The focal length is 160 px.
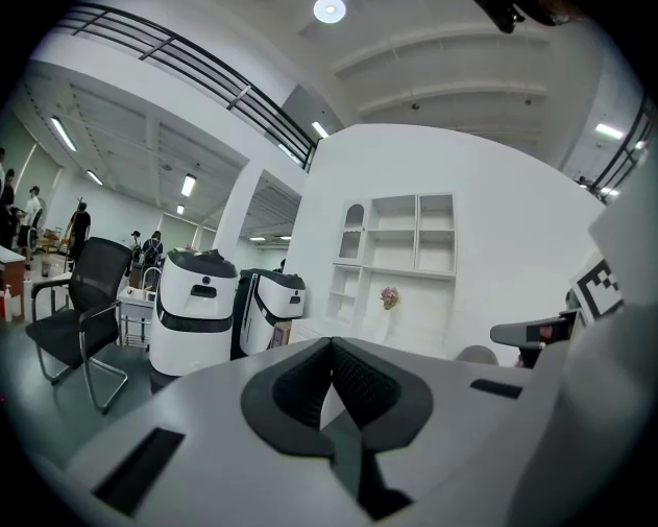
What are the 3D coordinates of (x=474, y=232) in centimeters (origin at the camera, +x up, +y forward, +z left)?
(25.4, 99.1, -117.6)

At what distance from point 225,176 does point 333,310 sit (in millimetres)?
2986

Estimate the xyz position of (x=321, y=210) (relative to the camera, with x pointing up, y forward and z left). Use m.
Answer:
(0.722, 2.071, 0.099)

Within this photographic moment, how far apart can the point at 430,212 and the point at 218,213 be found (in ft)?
17.30

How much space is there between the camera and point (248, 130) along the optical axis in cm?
156.6

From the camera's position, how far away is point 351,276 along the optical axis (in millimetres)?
1585

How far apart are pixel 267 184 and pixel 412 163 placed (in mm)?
2069

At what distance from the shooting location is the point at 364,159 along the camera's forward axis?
1847 millimetres

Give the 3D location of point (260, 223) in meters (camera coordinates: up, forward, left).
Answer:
(1.273, 4.738, 2.201)

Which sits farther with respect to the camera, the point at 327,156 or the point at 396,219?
the point at 327,156

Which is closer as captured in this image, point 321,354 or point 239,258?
point 321,354

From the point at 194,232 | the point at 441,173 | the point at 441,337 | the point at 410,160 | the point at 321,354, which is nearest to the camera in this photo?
the point at 321,354

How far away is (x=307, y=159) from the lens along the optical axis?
8.611 feet

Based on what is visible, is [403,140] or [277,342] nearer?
[277,342]

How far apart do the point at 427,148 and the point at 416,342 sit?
1.95 m

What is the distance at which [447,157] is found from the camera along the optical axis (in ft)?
3.96

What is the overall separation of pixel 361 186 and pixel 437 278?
133.3cm

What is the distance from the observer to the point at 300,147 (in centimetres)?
254.4

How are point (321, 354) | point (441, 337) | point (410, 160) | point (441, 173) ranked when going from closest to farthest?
1. point (321, 354)
2. point (441, 337)
3. point (441, 173)
4. point (410, 160)

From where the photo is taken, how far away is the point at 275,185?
2214 mm

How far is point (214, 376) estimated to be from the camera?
2.19 inches

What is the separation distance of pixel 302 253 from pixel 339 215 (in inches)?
27.10

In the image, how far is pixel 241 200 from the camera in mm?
1678
